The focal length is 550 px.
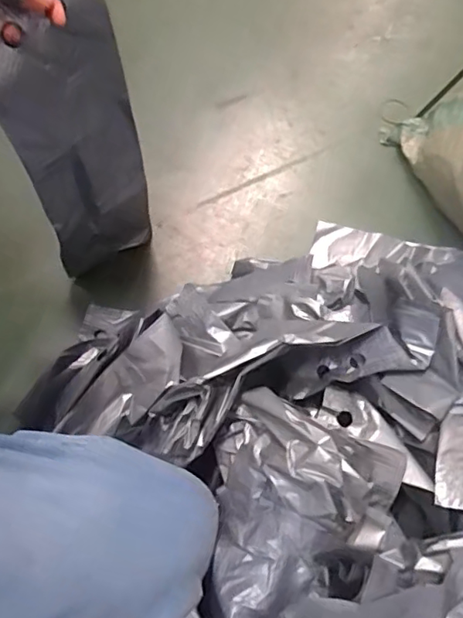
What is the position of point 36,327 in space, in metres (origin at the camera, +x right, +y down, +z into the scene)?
(-0.293, 0.028, 0.821)

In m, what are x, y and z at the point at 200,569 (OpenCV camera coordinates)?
(-0.029, 0.238, 0.499)

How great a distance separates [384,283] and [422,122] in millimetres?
332

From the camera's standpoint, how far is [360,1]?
107.1 centimetres

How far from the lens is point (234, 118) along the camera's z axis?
0.970 meters

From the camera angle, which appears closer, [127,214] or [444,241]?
[127,214]

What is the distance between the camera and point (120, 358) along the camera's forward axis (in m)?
0.669

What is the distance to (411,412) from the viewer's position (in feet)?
2.071

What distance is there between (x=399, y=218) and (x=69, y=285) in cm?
52.2

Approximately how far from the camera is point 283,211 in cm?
89.6

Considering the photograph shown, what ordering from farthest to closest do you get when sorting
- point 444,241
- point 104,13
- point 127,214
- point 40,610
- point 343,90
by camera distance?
point 343,90 > point 444,241 > point 127,214 > point 104,13 > point 40,610

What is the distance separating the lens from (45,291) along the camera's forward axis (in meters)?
0.835

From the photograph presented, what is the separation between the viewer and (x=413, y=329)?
0.683 m

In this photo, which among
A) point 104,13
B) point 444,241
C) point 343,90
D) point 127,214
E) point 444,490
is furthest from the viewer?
point 343,90

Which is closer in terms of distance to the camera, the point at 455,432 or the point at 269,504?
the point at 269,504

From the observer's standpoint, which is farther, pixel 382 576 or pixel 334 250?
pixel 334 250

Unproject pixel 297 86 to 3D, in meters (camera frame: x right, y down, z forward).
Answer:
(0.125, -0.421, 1.069)

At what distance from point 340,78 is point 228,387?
0.674 metres

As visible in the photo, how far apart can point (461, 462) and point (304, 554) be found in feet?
0.629

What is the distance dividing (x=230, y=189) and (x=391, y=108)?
0.328 metres

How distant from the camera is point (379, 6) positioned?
1.065m

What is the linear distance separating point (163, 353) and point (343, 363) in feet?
0.704

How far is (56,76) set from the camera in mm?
508
